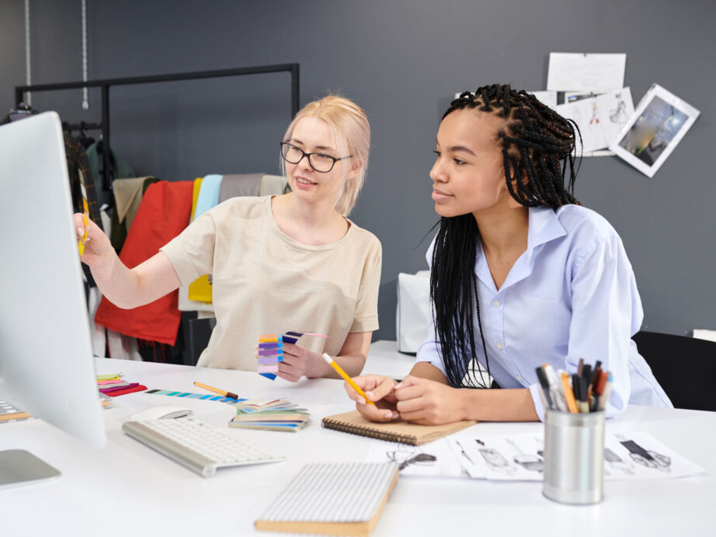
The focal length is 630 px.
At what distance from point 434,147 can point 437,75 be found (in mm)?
297

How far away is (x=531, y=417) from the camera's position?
100 centimetres

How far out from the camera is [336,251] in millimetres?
1627

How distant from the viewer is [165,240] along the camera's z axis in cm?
266

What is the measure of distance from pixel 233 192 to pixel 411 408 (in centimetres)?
179

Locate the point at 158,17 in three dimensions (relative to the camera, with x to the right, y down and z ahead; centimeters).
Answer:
(-97, -122, 308)

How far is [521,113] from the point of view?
1137 mm

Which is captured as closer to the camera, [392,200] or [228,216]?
[228,216]

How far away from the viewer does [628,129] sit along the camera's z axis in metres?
2.42

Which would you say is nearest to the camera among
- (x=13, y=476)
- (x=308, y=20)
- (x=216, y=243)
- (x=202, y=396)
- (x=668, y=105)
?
(x=13, y=476)

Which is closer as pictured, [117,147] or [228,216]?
[228,216]

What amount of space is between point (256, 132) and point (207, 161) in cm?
29

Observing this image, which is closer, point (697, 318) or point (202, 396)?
point (202, 396)

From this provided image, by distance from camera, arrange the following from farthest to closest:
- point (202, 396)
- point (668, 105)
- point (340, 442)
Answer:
point (668, 105) → point (202, 396) → point (340, 442)

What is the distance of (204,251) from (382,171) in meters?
1.29

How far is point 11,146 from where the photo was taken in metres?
0.69

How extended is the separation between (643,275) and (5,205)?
232cm

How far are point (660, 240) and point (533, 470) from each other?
193cm

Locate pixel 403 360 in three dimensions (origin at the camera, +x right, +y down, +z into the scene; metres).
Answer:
(0.16, 0.34, 2.28)

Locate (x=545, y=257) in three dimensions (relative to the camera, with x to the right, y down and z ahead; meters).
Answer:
(0.35, -0.02, 1.16)

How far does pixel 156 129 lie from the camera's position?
3.11m

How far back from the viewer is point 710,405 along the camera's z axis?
1266mm

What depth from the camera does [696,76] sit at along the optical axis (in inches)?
92.5
